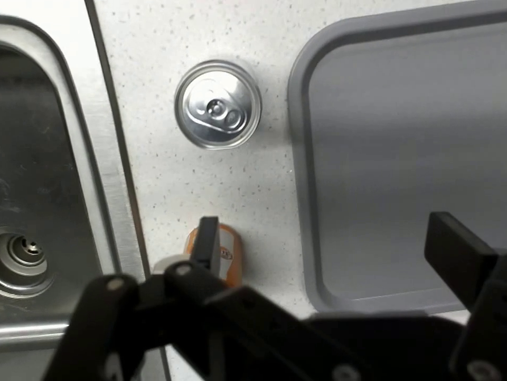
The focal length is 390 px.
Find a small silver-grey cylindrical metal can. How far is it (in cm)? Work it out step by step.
Position in the image: (217, 98)
Edges: (175, 104), (261, 104)
Size in pixels = 261 - 175 = 86 px
Real size ~ 5.3 cm
Distance = focal length * real size / size in pixels = 390 * 5.3 / 86 = 24.0 cm
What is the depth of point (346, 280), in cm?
41.6
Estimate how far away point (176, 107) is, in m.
0.241
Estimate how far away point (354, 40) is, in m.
0.323
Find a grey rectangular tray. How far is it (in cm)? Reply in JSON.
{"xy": [435, 90], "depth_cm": 34.2}
